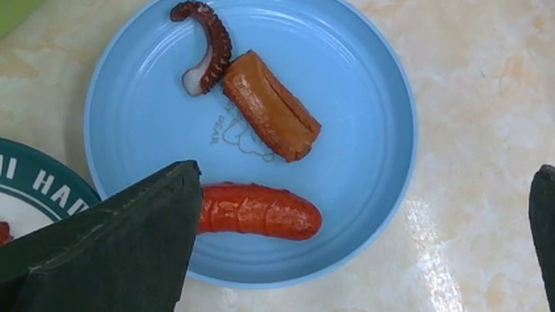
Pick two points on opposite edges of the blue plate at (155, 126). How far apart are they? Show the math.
True size ≈ 19.9 cm
Edge pixels: (133, 17), (377, 234)
Apparent size = √((377 − 133)² + (234 − 17)²) = 327 px
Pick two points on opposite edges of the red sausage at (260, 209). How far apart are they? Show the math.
True size ≈ 2.7 cm
Edge pixels: (259, 234), (262, 187)
Apparent size = √((262 − 259)² + (234 − 187)²) = 47 px
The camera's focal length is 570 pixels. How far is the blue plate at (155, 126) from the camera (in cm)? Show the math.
Distance from the camera = focal length × true size ÷ apparent size = 570 × 19.9 ÷ 327 = 34.7 cm
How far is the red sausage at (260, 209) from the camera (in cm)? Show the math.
Distance from the camera = focal length × true size ÷ apparent size = 570 × 2.7 ÷ 47 = 32.7 cm
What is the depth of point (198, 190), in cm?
15.0
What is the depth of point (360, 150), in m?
0.376
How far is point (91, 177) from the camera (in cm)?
33.2
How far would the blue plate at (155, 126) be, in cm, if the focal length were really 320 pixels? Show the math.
Distance from the camera = focal length × true size ÷ apparent size = 320 × 19.9 ÷ 327 = 19.5 cm
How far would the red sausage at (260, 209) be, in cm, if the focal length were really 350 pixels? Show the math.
Distance from the camera = focal length × true size ÷ apparent size = 350 × 2.7 ÷ 47 = 20.1 cm
